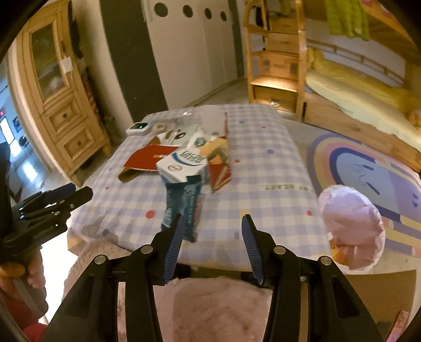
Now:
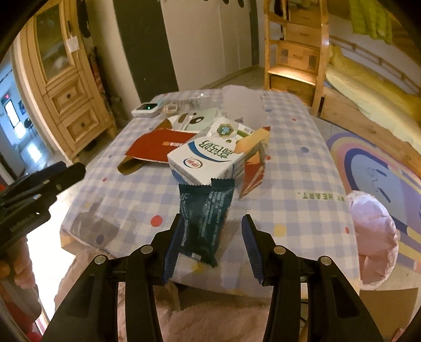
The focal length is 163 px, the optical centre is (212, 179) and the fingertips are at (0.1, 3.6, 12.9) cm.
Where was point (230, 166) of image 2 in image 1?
[202, 169]
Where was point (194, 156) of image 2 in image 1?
[176, 163]
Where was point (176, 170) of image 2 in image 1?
[164, 175]
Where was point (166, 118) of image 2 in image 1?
[156, 136]
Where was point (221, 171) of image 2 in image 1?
[195, 172]
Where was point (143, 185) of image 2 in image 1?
[138, 189]
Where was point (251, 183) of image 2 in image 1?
[219, 180]
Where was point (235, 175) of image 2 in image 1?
[208, 175]
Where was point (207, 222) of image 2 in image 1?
[185, 207]
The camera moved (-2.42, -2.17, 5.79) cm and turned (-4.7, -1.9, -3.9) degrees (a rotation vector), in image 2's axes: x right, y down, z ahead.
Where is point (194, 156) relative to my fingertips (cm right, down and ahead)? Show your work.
Same point in image 1: (176, 163)
Lens distortion: too large to triangulate
Estimated depth ≈ 18.0 cm
Right of the camera = (x − centre x) × depth / focal length = (194 − 212) × 18.0 / 163 = -2.0 cm
Down from the camera = (y − centre y) × depth / focal length = (156 − 179) × 18.0 / 163 = -2.5 cm
From the fingertips = (right, down, depth) − fingertips = (-2.0, -2.5, 18.0) − (0.1, 3.6, 12.9) = (-2.1, -6.1, 5.1) cm
Between the fingers? no
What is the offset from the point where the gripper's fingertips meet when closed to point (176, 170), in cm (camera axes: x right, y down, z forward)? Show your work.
Same point in image 1: (164, 175)
Lens distortion: too large to triangulate
Estimated depth ≈ 18.4 cm
Right of the camera = (x − centre x) × depth / focal length = (176 − 212) × 18.4 / 163 = -4.1 cm
Down from the camera = (y − centre y) × depth / focal length = (170 − 179) × 18.4 / 163 = -1.0 cm
From the fingertips = (right, down, depth) − fingertips = (-4.1, -1.0, 18.4) − (0.1, 3.6, 12.9) = (-4.2, -4.6, 5.5) cm
Between the fingers? no
